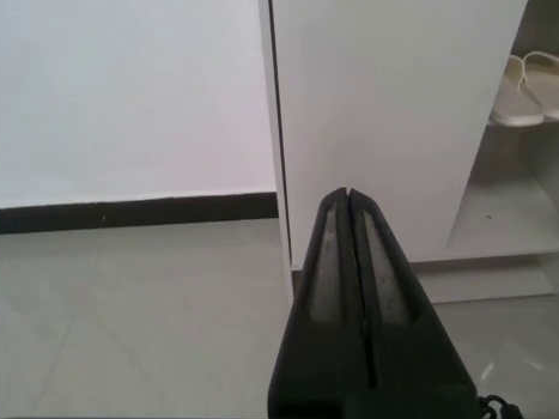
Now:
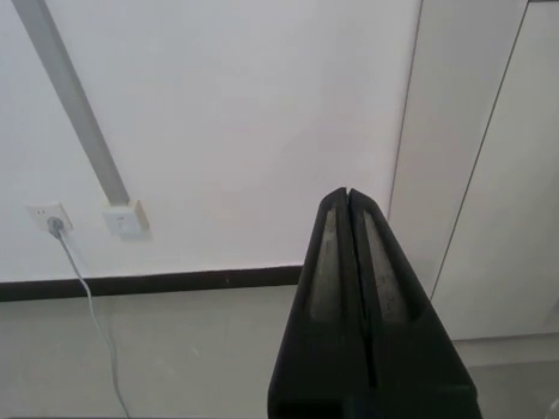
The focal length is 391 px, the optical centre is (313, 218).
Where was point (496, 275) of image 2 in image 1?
[359, 157]
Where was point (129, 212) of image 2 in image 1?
out of view
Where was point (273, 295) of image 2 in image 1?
[156, 235]
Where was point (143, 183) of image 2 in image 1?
out of view
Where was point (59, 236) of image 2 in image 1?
out of view
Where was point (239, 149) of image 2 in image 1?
[65, 28]
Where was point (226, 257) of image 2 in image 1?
[91, 186]
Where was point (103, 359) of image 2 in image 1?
out of view
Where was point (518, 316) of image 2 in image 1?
[414, 230]
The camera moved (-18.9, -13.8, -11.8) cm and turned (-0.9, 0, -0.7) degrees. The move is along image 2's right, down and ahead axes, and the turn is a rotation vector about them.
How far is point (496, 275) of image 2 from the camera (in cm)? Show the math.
Same point in image 1: (359, 157)
Lens distortion: small
Without the rotation = (359, 157) rotated by (0.9, 0, 0.7) degrees = (360, 151)
Shift in x = 360 - 496 = -136 px
Pixels from centre = 360 - 313 = 47 px
Depth = (focal length · move right - pixels from centre · move ahead) / shift = (391 · (-18.9) - 47 · (-11.8)) / (-136) = (-7389.9 - (-554.6)) / (-136) = -6835.3 / (-136) = 50.3 cm
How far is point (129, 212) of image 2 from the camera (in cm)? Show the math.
Same point in image 1: out of view, so can't triangulate
Depth ≈ 62.1 cm
